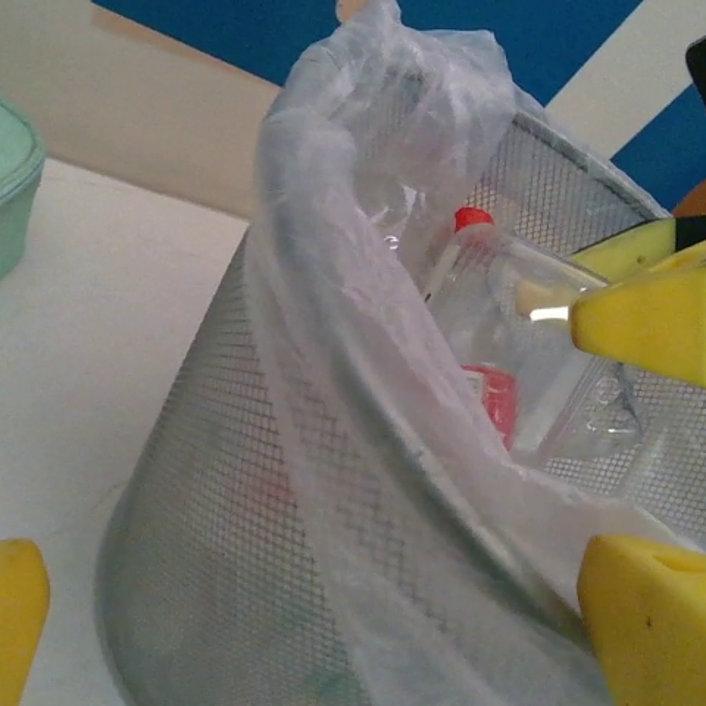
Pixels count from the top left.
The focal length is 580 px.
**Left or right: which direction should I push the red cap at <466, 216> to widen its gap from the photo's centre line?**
Right.

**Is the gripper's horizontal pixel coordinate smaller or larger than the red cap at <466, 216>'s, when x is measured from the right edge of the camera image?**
Larger.

